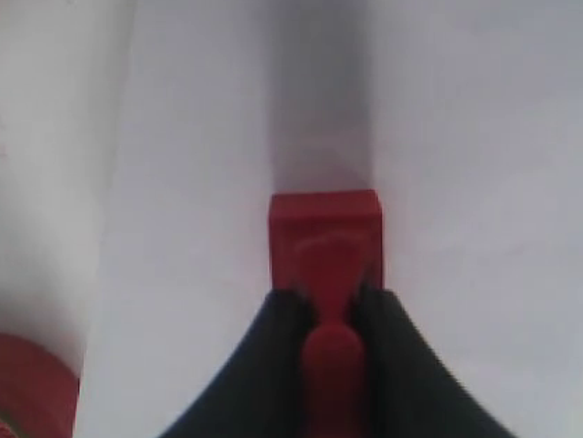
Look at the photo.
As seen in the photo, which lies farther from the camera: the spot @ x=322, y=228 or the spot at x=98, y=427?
The spot at x=98, y=427.

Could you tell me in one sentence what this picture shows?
A red block sits on a white surface just beyond a dark gripper with a red part in the middle, and part of a rounded red object shows in the lower left corner.

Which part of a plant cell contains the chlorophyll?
The chloroplasts

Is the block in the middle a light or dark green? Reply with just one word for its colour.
Red

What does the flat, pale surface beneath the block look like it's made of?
Probably paper

